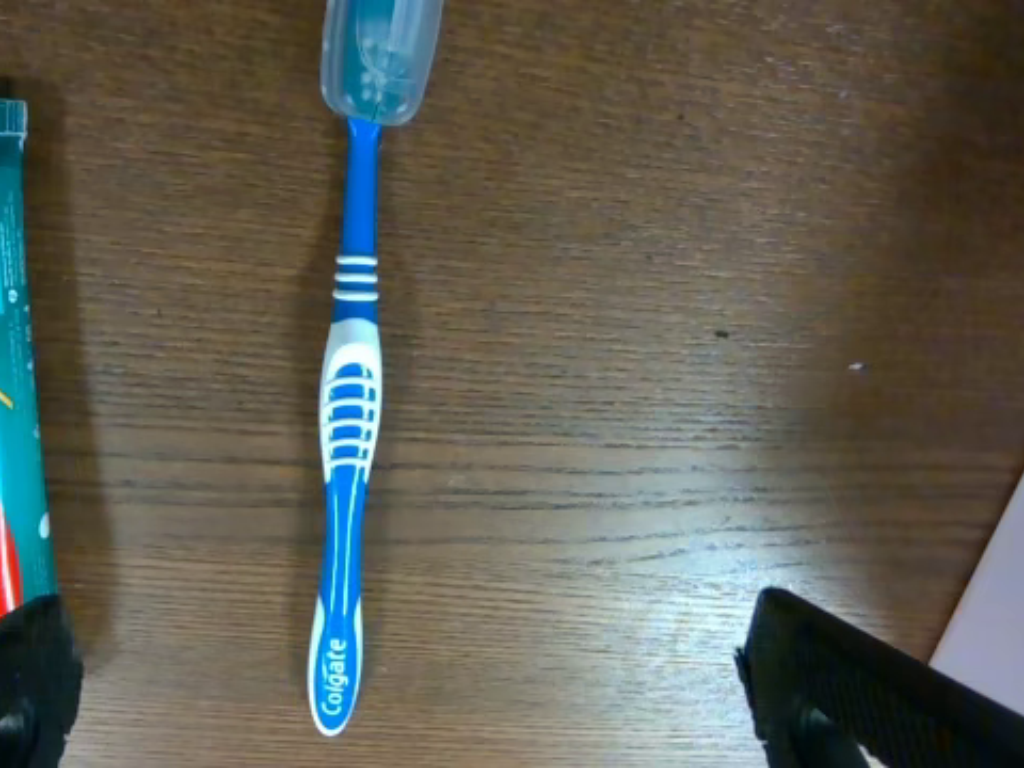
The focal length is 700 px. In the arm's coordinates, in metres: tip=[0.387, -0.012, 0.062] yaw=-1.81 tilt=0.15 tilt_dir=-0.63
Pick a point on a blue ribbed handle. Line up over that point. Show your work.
Blue ribbed handle: pixel (353, 370)
Going straight down, the gripper lands at: (397, 435)
Error right in the image ≈ -0.010 m
Error up in the image ≈ 0.020 m
Image right, in the arm's axes = (cos(yaw), sin(yaw)) = (cos(-1.81), sin(-1.81)) = (-0.237, -0.972)
Image up, in the arm's axes = (-sin(yaw), cos(yaw)) = (0.972, -0.237)
Move = error right × image right + error up × image up = -0.010 × (-0.237, -0.972) + 0.020 × (0.972, -0.237) = (0.022, 0.005) m
Goal = tip + move = (0.387, -0.012) + (0.022, 0.005) = (0.409, -0.007) m
Length of the move = √(0.022² + 0.005²) = 0.023 m
Already lined up (within 0.02 m)? 0.023 ≥ 0.02, so no
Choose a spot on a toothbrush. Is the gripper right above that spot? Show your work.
Toothbrush: pixel (395, 75)
Going straight down, the gripper lands at: (397, 435)
Error right in the image ≈ -0.001 m
Error up in the image ≈ 0.076 m
Image right, in the arm's axes = (cos(yaw), sin(yaw)) = (cos(-1.81), sin(-1.81)) = (-0.237, -0.972)
Image up, in the arm's axes = (-sin(yaw), cos(yaw)) = (0.972, -0.237)
Move = error right × image right + error up × image up = -0.001 × (-0.237, -0.972) + 0.076 × (0.972, -0.237) = (0.074, -0.017) m
Goal = tip + move = (0.387, -0.012) + (0.074, -0.017) = (0.461, -0.029) m
Length of the move = √(0.074² + (-0.017)²) = 0.076 m
Lined up (within 0.02 m)? 0.076 ≥ 0.02, so no
